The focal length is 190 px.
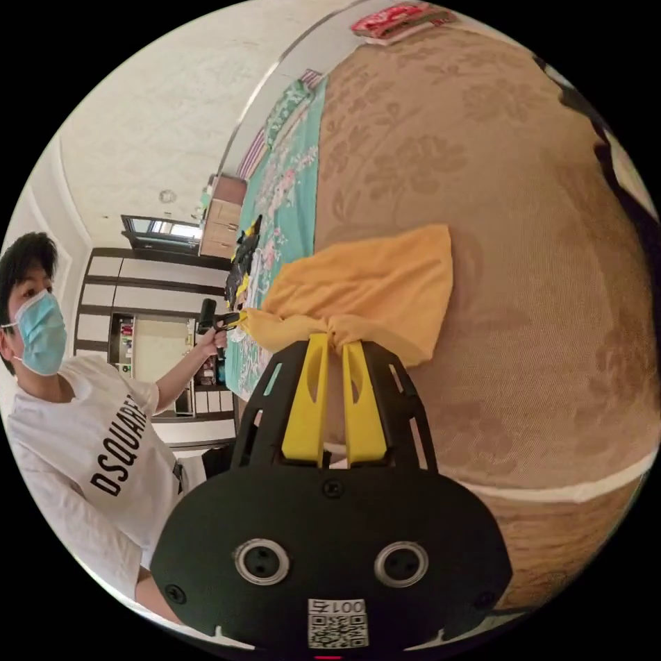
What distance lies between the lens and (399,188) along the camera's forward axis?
26.0 cm

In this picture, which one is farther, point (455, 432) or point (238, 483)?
point (455, 432)

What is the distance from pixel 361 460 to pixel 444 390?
180 millimetres

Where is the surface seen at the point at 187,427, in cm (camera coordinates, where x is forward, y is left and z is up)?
(235.0, 226.7, -150.1)

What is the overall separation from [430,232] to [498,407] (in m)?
0.215

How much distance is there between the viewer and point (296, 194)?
553mm

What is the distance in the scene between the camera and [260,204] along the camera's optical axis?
936mm

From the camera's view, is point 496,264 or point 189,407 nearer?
point 496,264

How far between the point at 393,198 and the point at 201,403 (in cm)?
347.6

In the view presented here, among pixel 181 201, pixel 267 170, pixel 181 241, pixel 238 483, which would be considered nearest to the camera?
pixel 238 483

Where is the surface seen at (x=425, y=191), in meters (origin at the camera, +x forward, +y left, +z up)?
(0.224, -0.138, 0.205)

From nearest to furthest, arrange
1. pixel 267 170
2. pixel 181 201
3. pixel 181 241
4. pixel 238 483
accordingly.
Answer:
1. pixel 238 483
2. pixel 267 170
3. pixel 181 201
4. pixel 181 241

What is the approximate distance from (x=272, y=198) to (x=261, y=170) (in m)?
0.761

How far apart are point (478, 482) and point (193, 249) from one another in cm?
362.9

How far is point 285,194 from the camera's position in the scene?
64.0cm

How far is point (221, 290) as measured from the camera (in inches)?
119.82

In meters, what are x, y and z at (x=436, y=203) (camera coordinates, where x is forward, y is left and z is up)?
(0.213, -0.145, 0.176)

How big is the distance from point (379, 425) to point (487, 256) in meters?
0.221

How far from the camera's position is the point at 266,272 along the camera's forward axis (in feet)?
2.202

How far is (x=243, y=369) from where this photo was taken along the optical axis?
0.815 m

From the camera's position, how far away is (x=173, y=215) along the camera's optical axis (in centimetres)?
173.6

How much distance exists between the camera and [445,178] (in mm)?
196

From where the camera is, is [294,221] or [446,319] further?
[294,221]
